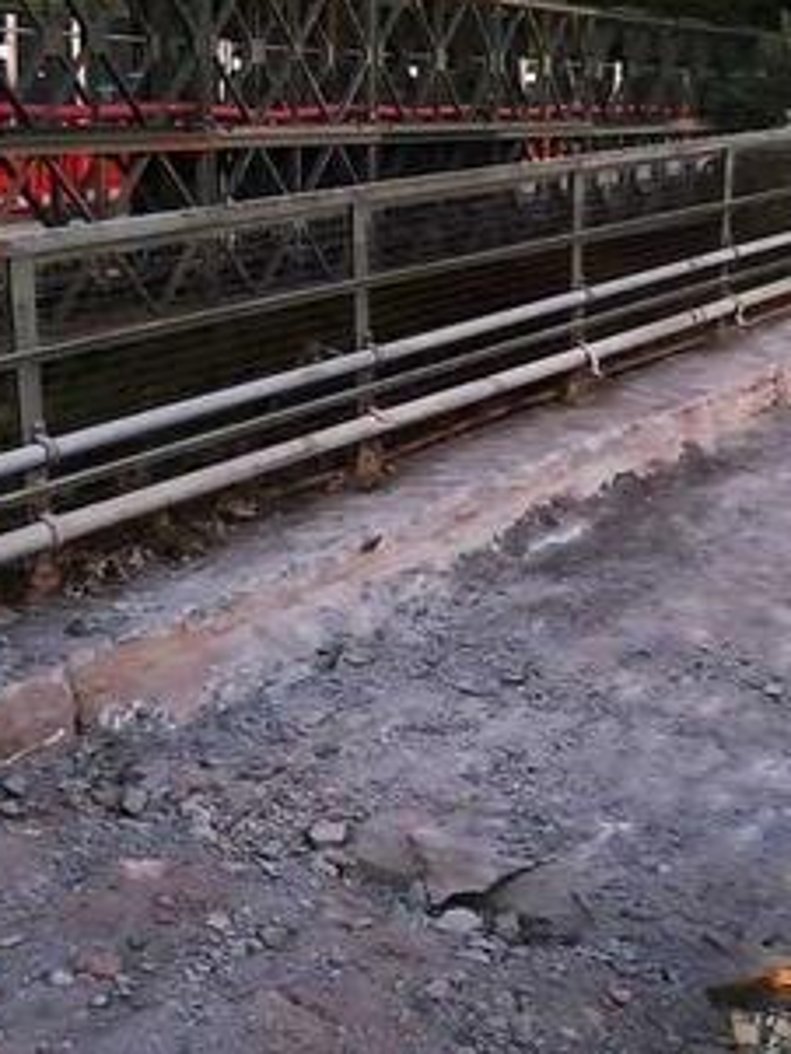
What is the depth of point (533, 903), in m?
3.67
